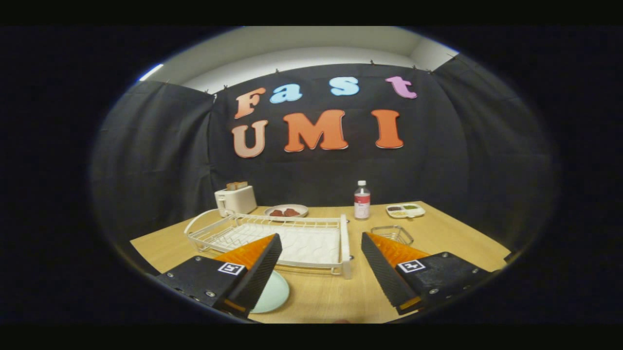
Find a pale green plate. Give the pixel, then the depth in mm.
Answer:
[273, 294], 193 mm

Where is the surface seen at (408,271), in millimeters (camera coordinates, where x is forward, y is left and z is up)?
(62, -51, -56)

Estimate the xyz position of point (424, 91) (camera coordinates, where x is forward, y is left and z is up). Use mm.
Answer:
(637, -658, 627)

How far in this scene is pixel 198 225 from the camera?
1.698 feet

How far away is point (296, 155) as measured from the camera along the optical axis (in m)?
0.830

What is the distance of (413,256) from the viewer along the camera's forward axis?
83mm

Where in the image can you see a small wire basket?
[393,234]

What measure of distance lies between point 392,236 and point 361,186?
236mm

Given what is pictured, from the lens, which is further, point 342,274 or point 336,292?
point 342,274

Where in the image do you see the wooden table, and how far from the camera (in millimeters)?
(331, 296), 198 millimeters

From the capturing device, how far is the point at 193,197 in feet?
2.907

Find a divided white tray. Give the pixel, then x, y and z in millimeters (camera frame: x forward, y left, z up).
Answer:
(405, 210), at (587, -381, -140)

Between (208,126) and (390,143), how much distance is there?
4.139ft

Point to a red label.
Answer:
(361, 200)

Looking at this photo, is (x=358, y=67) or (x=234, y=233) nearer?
(x=234, y=233)

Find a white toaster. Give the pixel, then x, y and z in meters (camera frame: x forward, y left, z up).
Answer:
[236, 199], at (0.631, 0.345, -0.091)

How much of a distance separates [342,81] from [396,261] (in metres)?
0.976

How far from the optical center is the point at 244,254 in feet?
0.310

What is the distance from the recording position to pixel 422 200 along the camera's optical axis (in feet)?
2.345

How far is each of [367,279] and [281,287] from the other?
16.0 cm

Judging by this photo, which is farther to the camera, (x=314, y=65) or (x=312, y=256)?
(x=314, y=65)

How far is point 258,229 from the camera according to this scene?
512mm

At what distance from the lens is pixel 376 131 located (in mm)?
733
